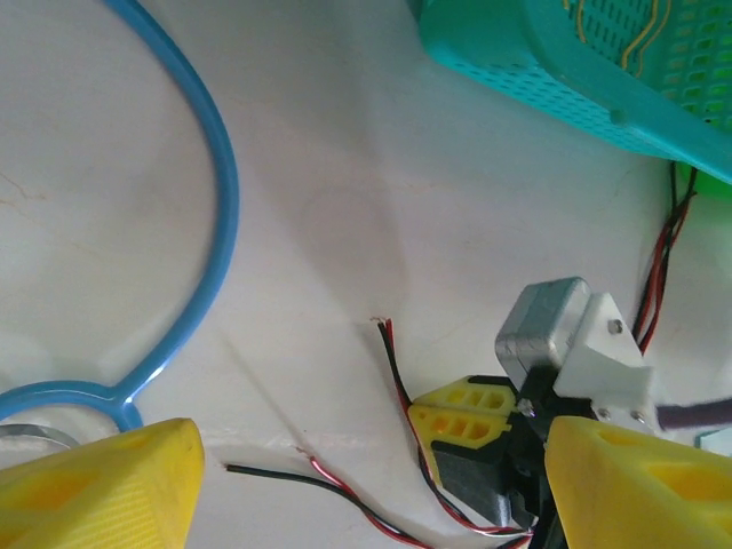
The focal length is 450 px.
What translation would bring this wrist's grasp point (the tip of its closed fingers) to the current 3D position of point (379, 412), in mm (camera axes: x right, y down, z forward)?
(5, 43, 159)

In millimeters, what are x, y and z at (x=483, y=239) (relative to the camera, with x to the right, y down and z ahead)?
(70, -21, 270)

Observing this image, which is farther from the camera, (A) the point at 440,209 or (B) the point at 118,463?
(A) the point at 440,209

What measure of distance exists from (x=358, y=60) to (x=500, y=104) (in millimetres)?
94

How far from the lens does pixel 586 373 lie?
144 millimetres

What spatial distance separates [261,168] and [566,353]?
0.14m

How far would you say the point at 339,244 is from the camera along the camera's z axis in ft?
0.73

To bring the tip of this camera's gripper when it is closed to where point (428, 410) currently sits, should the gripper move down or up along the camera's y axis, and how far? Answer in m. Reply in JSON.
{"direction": "down", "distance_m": 0.037}

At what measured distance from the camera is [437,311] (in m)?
0.26

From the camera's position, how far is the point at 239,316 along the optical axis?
20.5cm

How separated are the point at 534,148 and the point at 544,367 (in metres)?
0.18

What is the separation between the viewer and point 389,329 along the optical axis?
0.24 m

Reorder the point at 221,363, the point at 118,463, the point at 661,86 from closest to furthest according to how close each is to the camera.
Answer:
the point at 118,463 < the point at 221,363 < the point at 661,86

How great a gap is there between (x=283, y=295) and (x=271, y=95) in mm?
90

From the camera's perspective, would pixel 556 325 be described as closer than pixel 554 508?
Yes

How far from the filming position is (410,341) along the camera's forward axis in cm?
25.5

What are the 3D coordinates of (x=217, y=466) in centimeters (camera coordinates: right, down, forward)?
(-7.1, 9.1, 21.2)

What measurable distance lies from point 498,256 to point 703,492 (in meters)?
0.21

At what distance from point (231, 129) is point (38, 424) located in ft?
0.46

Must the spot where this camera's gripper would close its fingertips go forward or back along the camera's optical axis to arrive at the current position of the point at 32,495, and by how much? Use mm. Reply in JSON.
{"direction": "back", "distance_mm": 26}

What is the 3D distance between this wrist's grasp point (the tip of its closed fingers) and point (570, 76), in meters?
0.12

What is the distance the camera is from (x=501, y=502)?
0.659ft

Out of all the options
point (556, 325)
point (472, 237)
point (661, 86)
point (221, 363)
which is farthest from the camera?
point (661, 86)

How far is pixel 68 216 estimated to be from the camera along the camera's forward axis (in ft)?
0.55

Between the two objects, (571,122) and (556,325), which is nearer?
(556,325)

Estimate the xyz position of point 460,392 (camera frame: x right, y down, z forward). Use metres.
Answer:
(0.050, 0.063, 0.239)

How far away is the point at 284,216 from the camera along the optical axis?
20.8cm
